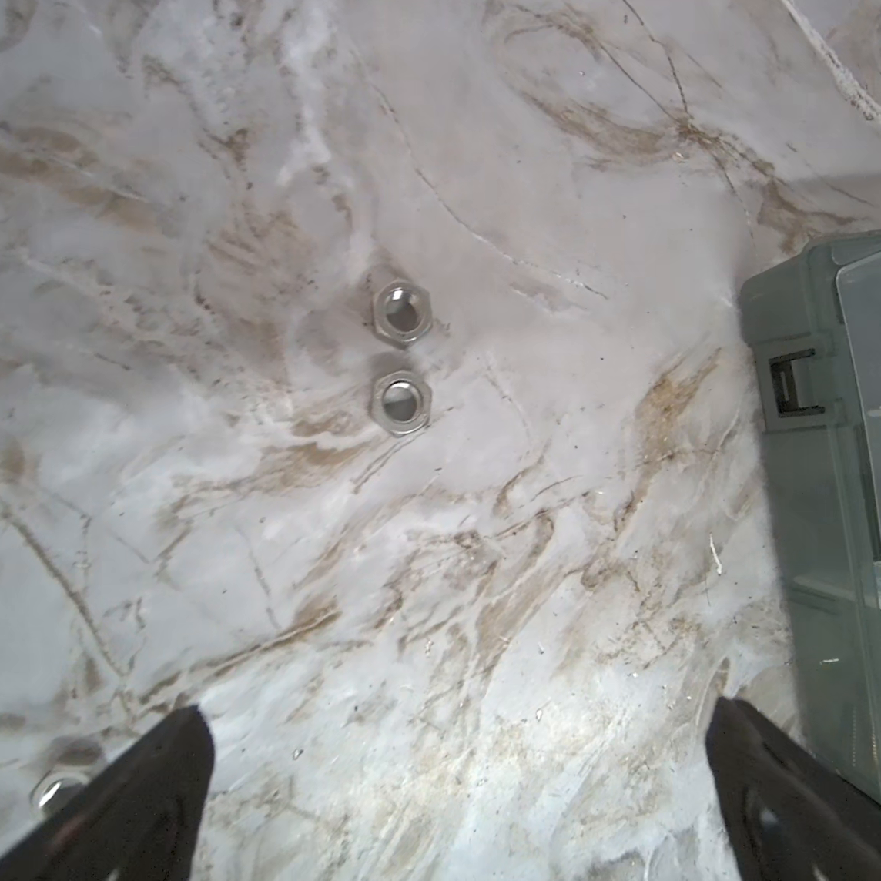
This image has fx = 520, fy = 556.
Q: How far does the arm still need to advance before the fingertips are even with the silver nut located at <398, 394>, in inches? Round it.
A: 6
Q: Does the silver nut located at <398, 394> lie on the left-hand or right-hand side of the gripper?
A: left
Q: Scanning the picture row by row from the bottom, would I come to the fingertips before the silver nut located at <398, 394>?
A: yes
